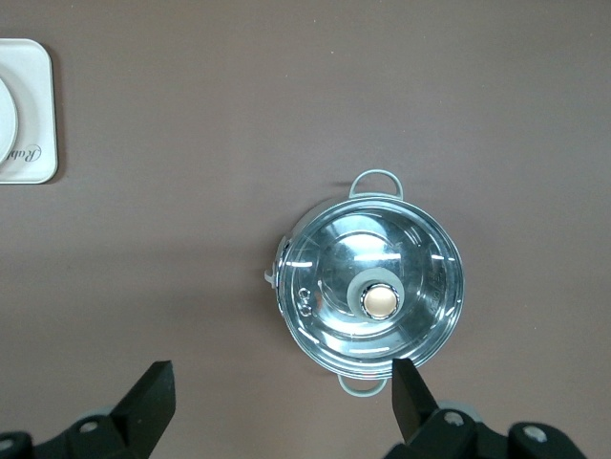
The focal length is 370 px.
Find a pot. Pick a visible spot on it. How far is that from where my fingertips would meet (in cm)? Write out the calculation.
Where the fingertips would meet: at (283, 365), depth ≈ 16.4 cm
Pot: at (366, 274), depth ≈ 46.4 cm
Ahead = object depth - fingertip depth = 46.4 - 16.4 = 30.0 cm
Right of the fingertips ≈ 8.4 cm
Down from the fingertips ≈ -0.5 cm
Total distance = √(ahead² + right² + down²) = √(30.0² + 8.4² + (-0.5)²) = 31.2 cm
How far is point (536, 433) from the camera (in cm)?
9.4
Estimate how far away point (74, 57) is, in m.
0.577
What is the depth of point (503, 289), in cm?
61.7
